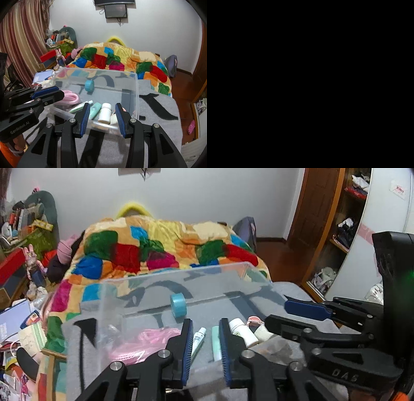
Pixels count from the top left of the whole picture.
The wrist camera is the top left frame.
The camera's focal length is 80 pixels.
Planning a pinch grasp: is the blue tape roll at x=89, y=85 narrower than the 2 inches finger gap?
Yep
